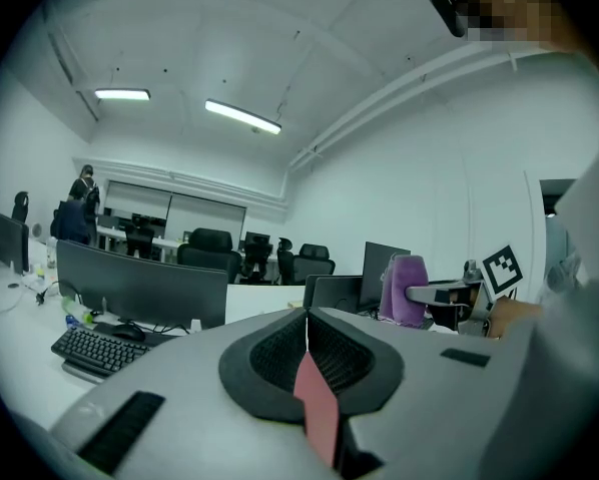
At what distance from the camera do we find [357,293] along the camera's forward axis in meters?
0.853

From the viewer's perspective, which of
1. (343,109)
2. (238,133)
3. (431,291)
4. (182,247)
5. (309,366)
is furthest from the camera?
(238,133)

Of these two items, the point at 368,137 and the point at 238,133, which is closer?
the point at 368,137

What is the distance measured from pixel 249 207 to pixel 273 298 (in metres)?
2.896

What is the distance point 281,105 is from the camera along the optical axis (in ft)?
6.575

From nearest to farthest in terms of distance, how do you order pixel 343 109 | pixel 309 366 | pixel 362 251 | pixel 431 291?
pixel 431 291, pixel 309 366, pixel 362 251, pixel 343 109

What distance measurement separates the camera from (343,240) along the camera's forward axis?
6.633ft

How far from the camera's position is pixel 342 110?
1.941 meters

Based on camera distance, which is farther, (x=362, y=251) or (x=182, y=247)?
(x=362, y=251)

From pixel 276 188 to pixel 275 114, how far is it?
5.182ft

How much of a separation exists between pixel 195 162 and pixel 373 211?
3383 millimetres

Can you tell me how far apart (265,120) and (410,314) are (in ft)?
8.436

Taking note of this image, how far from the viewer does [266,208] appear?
3.635 metres

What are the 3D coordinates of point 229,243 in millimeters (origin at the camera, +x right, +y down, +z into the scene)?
(-575, 27, 1193)

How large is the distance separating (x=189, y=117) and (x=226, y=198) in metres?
1.926

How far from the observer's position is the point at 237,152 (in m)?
2.921

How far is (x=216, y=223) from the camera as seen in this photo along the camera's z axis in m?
3.249

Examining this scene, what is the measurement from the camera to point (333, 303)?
774mm

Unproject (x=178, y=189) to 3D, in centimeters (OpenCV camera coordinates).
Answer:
(-268.9, -108.4, 276.7)

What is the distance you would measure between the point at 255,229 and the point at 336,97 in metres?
3.088

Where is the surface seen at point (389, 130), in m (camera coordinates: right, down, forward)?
(1.135, -1.390, 1.479)

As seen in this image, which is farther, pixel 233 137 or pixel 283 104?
pixel 233 137

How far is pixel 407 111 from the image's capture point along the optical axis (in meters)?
1.234
